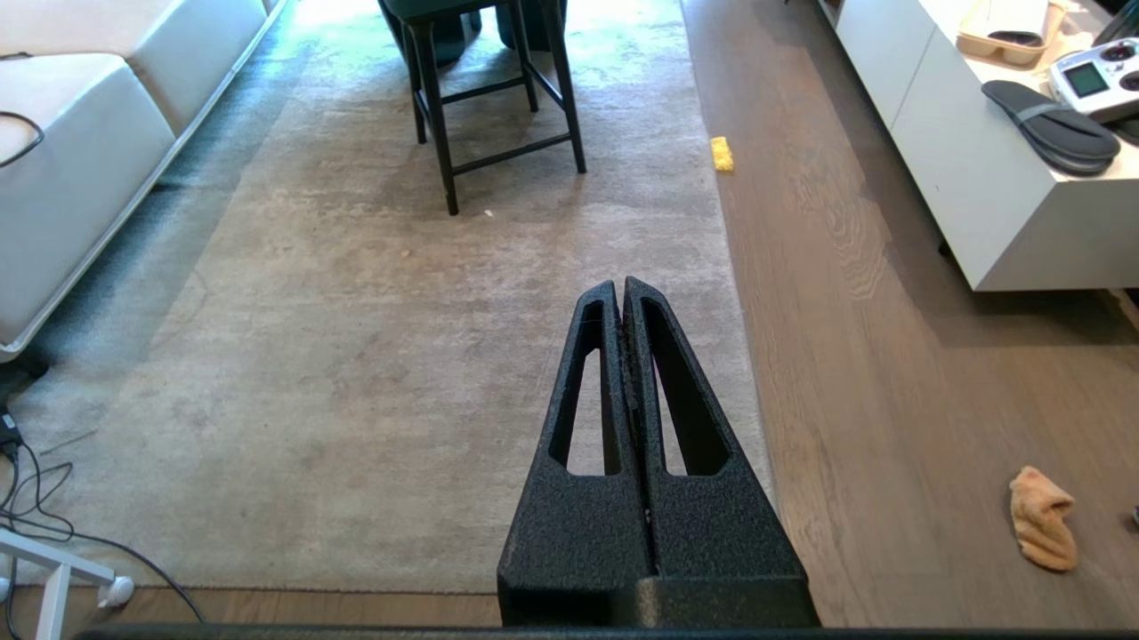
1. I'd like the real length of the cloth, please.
Around 169 mm long.
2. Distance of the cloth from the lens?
Looks like 978 mm.
